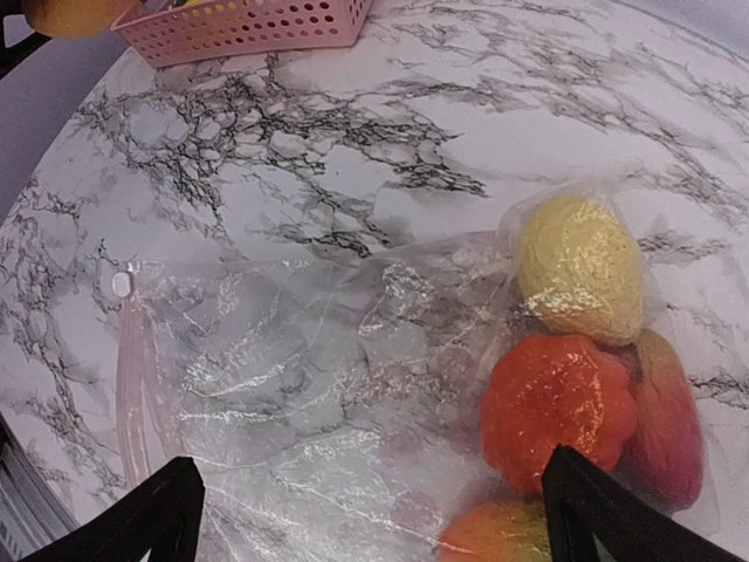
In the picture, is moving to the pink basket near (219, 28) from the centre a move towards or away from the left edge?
towards
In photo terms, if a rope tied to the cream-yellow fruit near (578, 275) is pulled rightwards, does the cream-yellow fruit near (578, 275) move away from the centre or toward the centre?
away from the centre
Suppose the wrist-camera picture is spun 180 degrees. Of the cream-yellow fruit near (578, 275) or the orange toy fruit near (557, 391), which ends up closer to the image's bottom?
the cream-yellow fruit
